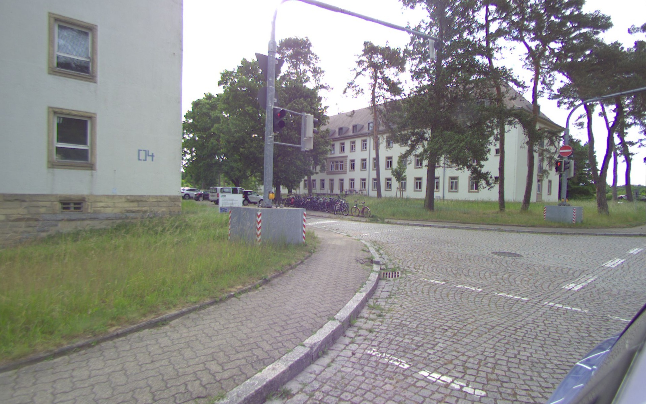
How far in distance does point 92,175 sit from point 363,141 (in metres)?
51.7

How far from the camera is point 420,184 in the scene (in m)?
54.0

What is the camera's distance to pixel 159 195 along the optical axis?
604 inches

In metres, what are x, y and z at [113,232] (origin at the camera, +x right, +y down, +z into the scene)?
(-8.09, 1.31, 13.19)

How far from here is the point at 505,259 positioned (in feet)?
26.2

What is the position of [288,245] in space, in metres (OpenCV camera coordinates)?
(-0.71, 1.07, 7.88)

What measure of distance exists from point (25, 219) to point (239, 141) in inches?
654

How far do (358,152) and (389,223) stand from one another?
46358 mm

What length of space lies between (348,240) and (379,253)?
140cm

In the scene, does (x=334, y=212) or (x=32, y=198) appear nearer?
(x=32, y=198)

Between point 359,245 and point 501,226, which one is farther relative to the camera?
point 501,226

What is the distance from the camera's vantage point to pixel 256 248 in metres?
6.49

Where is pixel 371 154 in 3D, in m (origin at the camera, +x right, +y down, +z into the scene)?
(9.43, -7.50, 59.68)

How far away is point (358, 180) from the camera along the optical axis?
2446 inches

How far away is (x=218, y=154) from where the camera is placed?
4798cm

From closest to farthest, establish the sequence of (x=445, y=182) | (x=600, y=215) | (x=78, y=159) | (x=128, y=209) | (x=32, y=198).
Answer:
1. (x=32, y=198)
2. (x=128, y=209)
3. (x=78, y=159)
4. (x=600, y=215)
5. (x=445, y=182)

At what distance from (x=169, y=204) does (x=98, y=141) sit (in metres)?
3.76

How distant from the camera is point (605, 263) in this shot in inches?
297

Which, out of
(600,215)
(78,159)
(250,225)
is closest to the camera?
(250,225)

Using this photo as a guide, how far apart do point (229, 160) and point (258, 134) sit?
22.9 metres

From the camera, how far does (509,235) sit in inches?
494

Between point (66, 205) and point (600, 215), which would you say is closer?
point (66, 205)

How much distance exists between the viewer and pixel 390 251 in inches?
362
